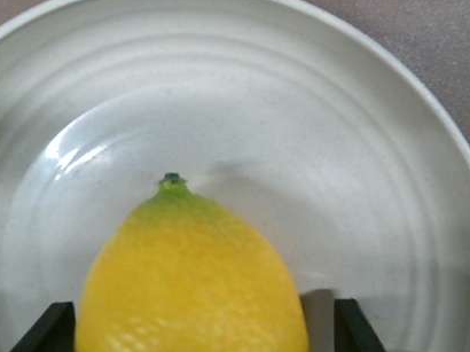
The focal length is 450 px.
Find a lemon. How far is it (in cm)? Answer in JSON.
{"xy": [190, 331], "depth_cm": 10.1}
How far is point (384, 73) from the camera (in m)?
0.14
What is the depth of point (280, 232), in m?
0.15
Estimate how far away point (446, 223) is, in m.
0.14
